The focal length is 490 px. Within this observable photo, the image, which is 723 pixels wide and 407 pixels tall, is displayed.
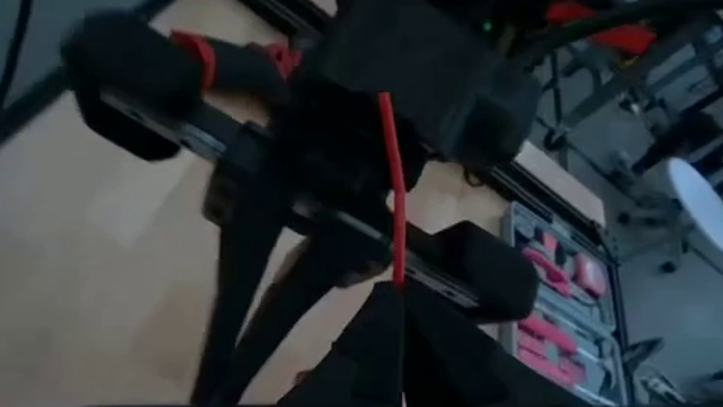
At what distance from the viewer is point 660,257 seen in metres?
2.898

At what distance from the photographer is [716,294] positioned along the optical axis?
3.074 m

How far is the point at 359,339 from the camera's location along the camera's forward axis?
0.241ft

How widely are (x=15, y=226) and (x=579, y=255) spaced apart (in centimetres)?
68.5

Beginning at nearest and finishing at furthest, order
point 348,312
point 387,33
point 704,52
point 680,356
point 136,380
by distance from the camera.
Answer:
point 387,33, point 136,380, point 348,312, point 680,356, point 704,52

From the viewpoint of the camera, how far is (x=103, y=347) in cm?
33.3

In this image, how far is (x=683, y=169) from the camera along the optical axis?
5.885 feet

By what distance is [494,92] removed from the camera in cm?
13.8

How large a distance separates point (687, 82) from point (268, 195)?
15.352ft

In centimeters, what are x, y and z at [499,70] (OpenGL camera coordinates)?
(3.9, 3.7, -13.9)

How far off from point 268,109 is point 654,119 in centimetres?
425.9

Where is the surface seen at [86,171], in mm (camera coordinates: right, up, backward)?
(-223, 26, -391)

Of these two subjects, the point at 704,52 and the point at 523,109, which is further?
the point at 704,52

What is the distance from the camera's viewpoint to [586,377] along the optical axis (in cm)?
59.1

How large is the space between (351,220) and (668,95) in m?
4.662

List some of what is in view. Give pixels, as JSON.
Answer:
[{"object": "red cord", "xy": [398, 229]}]

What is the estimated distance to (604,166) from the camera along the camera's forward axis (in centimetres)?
302.1

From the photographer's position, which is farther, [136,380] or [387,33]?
[136,380]
